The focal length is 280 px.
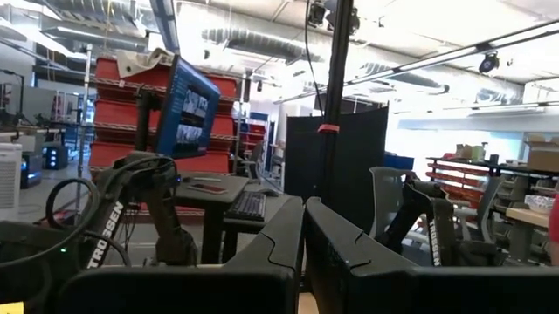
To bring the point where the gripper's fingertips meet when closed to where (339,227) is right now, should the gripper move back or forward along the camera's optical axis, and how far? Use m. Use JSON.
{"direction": "back", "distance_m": 0.033}

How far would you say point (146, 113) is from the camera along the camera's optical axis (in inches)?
46.20

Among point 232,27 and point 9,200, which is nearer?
point 9,200

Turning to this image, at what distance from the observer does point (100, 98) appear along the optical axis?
84.79 inches

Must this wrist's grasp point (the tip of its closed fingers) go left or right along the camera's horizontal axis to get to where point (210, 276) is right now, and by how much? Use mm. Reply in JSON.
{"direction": "left", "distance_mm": 19}

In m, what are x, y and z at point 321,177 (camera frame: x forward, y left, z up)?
(0.756, -0.106, -0.047)

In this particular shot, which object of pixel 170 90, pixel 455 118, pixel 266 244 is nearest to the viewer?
pixel 266 244

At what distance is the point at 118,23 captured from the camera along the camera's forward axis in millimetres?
4005

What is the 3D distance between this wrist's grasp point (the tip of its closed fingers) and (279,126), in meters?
5.45

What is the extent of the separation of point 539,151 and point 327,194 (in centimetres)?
292.4

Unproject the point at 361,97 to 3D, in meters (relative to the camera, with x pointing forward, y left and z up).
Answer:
(5.365, -1.503, 1.189)

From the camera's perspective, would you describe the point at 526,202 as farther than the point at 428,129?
No

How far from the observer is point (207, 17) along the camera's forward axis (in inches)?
153.00

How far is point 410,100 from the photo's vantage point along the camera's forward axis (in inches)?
214.04

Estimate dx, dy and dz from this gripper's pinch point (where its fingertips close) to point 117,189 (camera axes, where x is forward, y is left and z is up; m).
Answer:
(0.296, 0.247, -0.024)

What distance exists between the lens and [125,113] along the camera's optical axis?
2.18 meters

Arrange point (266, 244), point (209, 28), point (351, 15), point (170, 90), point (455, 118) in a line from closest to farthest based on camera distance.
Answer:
1. point (266, 244)
2. point (351, 15)
3. point (170, 90)
4. point (209, 28)
5. point (455, 118)

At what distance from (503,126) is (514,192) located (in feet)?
10.00

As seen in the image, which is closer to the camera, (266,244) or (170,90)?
(266,244)

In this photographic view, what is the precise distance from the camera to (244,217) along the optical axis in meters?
1.13

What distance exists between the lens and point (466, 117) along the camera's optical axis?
528.4 centimetres

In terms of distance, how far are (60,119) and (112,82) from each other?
3.83 metres

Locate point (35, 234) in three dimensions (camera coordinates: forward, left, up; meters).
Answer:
(0.283, 0.249, -0.075)

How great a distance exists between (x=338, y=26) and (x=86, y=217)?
681mm

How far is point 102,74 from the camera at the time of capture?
2093 millimetres

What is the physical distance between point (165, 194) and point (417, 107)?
226.98 inches

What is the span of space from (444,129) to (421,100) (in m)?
0.69
